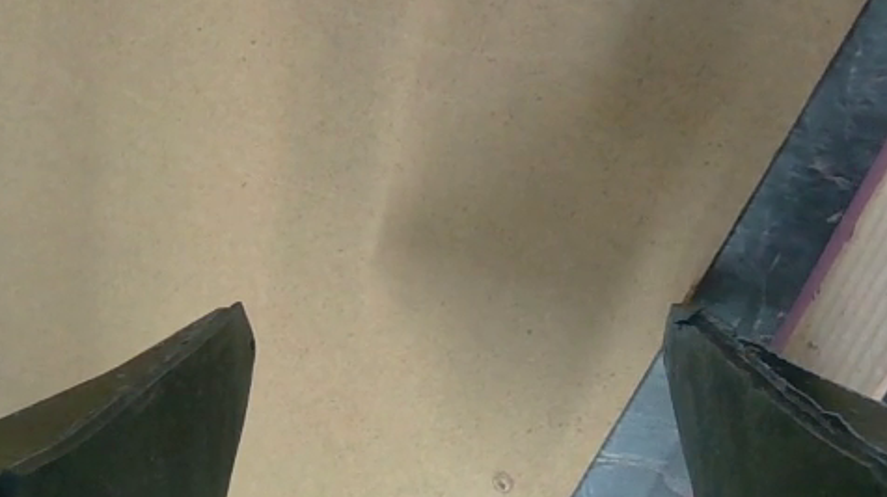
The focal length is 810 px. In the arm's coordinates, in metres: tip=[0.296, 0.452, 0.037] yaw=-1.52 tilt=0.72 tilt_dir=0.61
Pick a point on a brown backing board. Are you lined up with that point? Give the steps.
Brown backing board: pixel (351, 54)
Going straight down, the gripper lands at: (510, 279)
Offset right in the picture: about -0.037 m
Offset up in the picture: about 0.046 m
Picture right, in the arm's axes = (cos(yaw), sin(yaw)) = (cos(-1.52), sin(-1.52)) = (0.051, -0.999)
Picture up, in the arm's axes = (-sin(yaw), cos(yaw)) = (0.999, 0.051)
Move = offset right * picture right + offset up * picture up = -0.037 * (0.051, -0.999) + 0.046 * (0.999, 0.051) = (0.044, 0.039) m
Goal = tip + move = (0.296, 0.452) + (0.044, 0.039) = (0.340, 0.491) m
Distance to move = sqrt(0.044^2 + 0.039^2) = 0.059 m
Lined up (within 0.02 m)? 0.059 >= 0.02, so no
